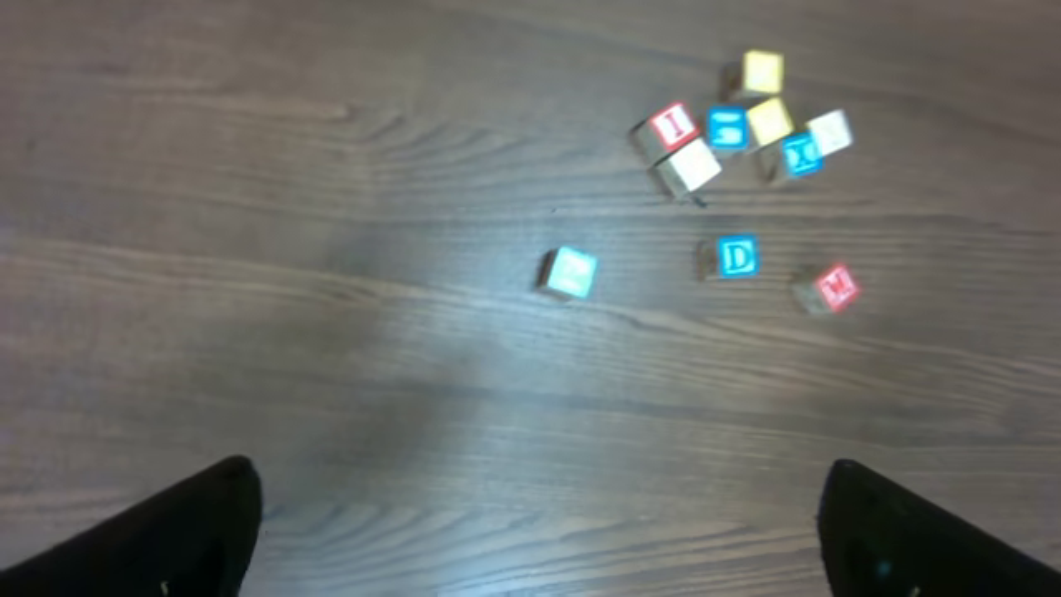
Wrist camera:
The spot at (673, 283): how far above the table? 0.0 centimetres
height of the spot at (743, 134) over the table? 3.1 centimetres
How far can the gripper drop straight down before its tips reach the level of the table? 30.7 centimetres
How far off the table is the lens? 40.2 centimetres
